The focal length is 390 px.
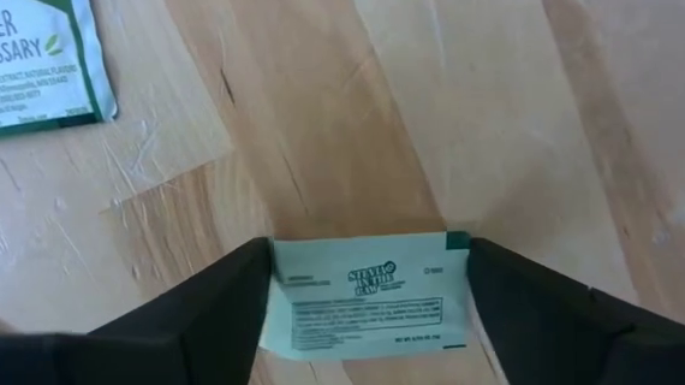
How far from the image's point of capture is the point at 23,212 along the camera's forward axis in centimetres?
7.9

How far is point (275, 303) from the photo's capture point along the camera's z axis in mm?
87

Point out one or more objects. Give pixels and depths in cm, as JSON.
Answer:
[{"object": "pale green packet", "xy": [367, 309], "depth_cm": 8.9}]

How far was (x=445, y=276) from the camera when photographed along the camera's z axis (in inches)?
3.44

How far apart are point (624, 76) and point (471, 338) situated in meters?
0.064

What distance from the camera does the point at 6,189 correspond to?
0.255ft

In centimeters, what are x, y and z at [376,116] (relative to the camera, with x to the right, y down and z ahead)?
(0.7, -1.5, 7.7)

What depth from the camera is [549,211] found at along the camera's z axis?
0.279 feet

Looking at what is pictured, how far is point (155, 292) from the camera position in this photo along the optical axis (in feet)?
0.278

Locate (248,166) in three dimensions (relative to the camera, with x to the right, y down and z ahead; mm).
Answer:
(-19, -5, 77)

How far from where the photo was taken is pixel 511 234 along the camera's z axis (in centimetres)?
8.6

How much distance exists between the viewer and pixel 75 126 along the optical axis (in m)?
0.075

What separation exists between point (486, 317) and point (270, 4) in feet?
0.250

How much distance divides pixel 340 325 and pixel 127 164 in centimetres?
5.7

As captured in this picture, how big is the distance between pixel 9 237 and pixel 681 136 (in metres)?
0.143
